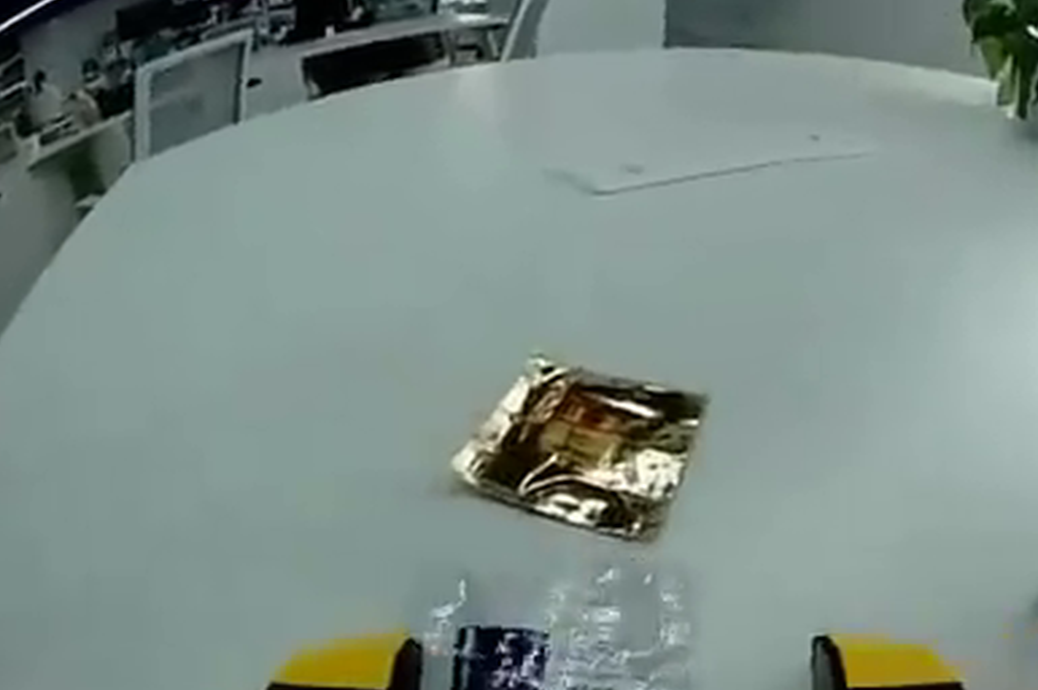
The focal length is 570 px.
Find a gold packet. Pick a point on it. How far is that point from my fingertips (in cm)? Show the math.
Where the fingertips would meet: at (587, 604), depth ≈ 12.4 cm
Gold packet: at (583, 451), depth ≈ 17.3 cm
Forward = object depth - fingertip depth = 17.3 - 12.4 = 4.9 cm
Right of the fingertips ≈ -0.2 cm
Down from the fingertips ≈ -3.0 cm
Distance = √(forward² + right² + down²) = √(4.9² + (-0.2)² + (-3.0)²) = 5.7 cm
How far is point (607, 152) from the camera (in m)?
0.395
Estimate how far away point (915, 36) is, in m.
1.962
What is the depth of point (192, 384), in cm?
20.0
